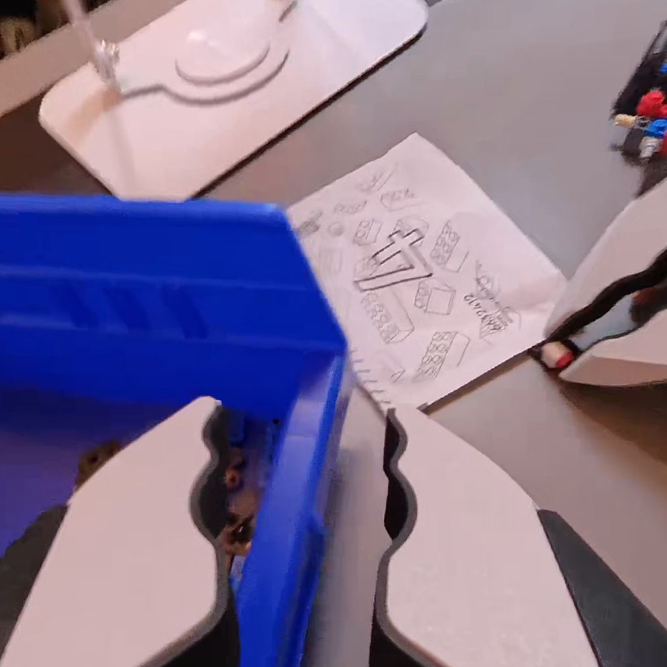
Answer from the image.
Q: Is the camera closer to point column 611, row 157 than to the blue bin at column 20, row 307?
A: No
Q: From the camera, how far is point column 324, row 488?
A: 0.17 metres
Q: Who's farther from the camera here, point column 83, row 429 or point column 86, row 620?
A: Point column 83, row 429
